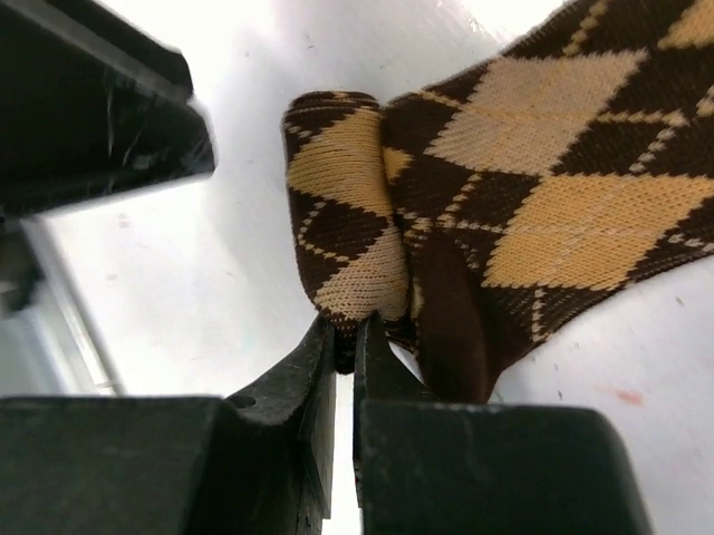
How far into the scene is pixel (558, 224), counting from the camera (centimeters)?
11.7 centimeters
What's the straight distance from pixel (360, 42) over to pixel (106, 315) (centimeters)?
24.2 centimeters
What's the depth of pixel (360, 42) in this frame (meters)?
0.156 meters
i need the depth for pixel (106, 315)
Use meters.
0.287 meters
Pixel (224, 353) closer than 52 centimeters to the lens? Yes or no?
yes
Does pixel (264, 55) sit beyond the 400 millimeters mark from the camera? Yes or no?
no
